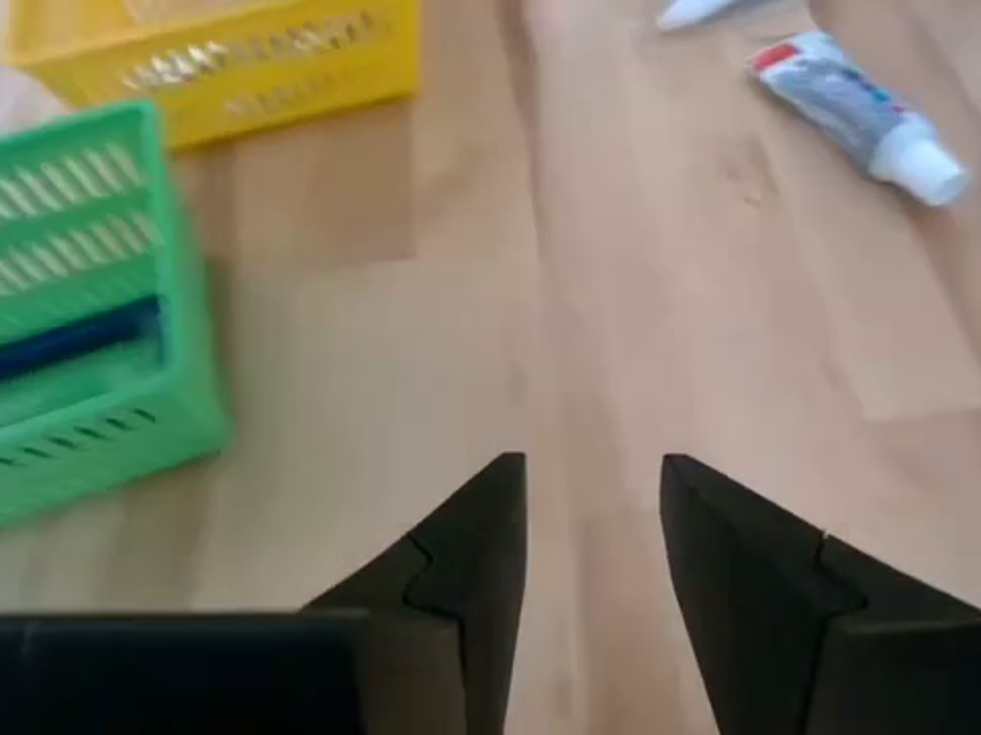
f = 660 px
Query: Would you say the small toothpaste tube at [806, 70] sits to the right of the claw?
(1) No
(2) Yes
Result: (2) Yes
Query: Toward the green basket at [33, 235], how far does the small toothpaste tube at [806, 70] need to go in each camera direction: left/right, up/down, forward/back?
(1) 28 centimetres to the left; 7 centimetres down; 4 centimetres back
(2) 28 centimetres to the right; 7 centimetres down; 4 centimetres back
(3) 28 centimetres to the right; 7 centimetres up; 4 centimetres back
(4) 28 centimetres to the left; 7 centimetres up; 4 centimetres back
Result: (1) 28 centimetres to the left; 7 centimetres down; 4 centimetres back
